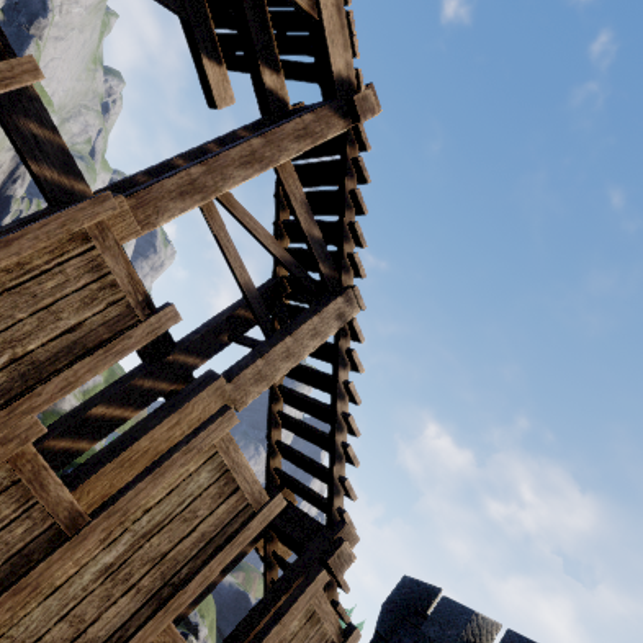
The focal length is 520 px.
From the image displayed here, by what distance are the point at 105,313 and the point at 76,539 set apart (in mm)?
1567

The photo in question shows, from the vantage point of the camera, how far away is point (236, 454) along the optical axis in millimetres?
4788

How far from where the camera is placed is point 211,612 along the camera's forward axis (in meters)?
81.1

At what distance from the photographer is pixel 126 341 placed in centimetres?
402

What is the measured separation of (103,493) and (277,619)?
198 cm

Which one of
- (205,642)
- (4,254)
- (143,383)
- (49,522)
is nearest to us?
(4,254)

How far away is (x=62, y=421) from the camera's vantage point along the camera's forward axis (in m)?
6.15

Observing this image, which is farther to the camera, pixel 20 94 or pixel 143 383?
pixel 143 383

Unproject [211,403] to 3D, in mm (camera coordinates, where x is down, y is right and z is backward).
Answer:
(736, -1016, -5400)

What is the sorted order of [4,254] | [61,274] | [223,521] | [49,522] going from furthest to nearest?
[223,521] > [49,522] > [61,274] > [4,254]

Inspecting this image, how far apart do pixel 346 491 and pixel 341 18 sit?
216 inches

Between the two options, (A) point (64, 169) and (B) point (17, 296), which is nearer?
(B) point (17, 296)

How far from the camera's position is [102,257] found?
3.85 metres

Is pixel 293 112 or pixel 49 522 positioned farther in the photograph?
pixel 293 112

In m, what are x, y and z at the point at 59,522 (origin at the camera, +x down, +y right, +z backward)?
(1.32, -1.74, -4.03)

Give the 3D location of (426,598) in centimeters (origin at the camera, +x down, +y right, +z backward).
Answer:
(879, 357, -1812)

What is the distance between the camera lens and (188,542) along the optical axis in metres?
4.69

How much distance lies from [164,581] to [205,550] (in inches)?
13.9

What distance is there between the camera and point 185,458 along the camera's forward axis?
14.7 feet

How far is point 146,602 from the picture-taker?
4.57m

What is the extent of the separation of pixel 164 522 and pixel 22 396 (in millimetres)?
1524

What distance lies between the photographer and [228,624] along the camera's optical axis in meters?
85.6

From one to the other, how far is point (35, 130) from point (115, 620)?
4319mm
